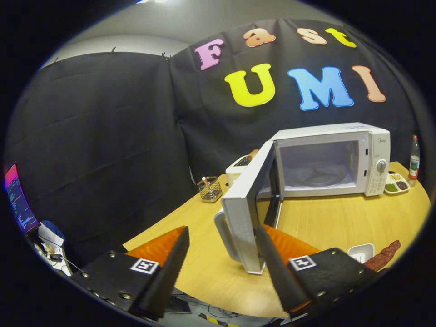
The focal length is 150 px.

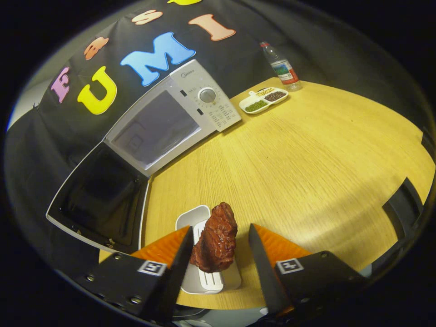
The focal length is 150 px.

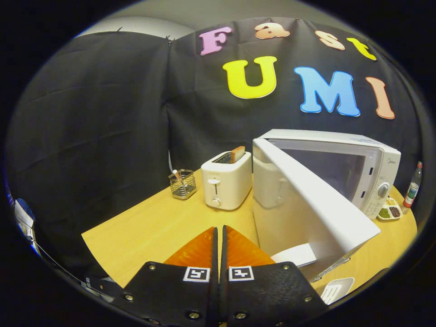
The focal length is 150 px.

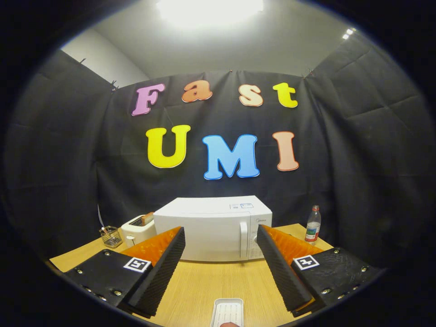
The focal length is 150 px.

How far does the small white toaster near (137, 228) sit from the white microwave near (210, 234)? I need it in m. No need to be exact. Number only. 0.30
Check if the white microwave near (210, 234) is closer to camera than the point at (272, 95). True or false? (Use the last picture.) true
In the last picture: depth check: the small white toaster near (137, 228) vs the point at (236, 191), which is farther point at (236, 191)
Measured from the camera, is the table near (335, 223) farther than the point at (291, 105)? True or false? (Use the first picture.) false
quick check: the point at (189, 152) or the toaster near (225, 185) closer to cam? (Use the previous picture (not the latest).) toaster near (225, 185)
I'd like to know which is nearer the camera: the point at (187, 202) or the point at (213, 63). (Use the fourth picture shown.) point at (187, 202)
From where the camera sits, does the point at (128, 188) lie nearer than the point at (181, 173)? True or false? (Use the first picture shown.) true
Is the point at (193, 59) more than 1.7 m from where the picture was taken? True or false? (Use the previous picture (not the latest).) false
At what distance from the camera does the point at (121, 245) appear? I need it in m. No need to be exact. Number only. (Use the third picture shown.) 0.30
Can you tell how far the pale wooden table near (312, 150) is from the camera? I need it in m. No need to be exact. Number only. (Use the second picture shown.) 0.20
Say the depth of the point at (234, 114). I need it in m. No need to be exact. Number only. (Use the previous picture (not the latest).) 0.78
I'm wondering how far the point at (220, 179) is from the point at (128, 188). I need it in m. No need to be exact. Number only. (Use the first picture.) 0.57
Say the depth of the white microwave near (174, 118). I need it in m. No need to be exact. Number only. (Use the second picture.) 0.40
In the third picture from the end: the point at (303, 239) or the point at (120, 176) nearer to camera point at (303, 239)
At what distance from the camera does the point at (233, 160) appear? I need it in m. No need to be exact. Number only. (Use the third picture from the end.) 0.31
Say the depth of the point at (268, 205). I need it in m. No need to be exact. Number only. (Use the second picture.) 0.19
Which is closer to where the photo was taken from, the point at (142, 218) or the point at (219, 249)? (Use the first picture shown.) point at (219, 249)
